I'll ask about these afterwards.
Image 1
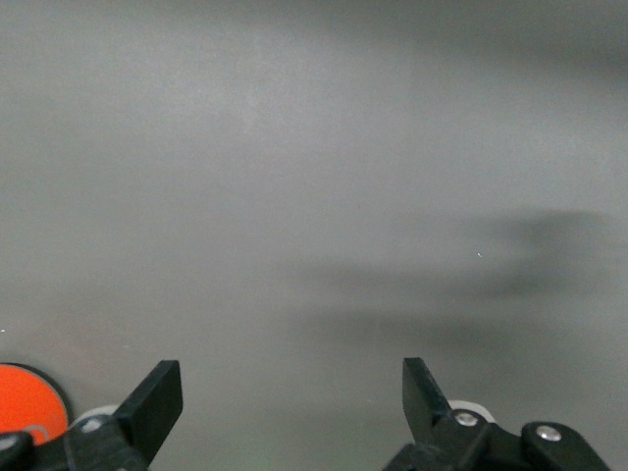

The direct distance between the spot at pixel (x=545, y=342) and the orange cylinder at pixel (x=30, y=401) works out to 78 cm.
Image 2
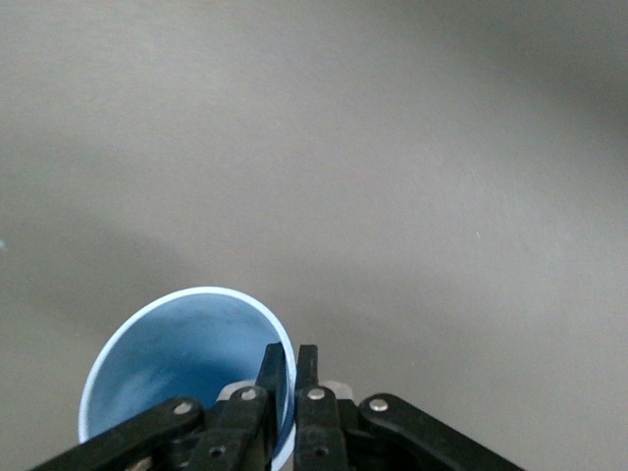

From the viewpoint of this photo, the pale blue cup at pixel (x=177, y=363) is 19 cm away.
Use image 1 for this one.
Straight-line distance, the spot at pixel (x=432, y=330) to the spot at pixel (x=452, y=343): 4 cm.
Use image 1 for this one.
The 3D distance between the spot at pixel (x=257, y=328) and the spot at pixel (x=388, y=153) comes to 32 cm.
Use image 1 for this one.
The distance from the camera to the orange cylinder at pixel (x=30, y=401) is 56 cm.
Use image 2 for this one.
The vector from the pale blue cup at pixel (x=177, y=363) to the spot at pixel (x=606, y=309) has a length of 35 cm.
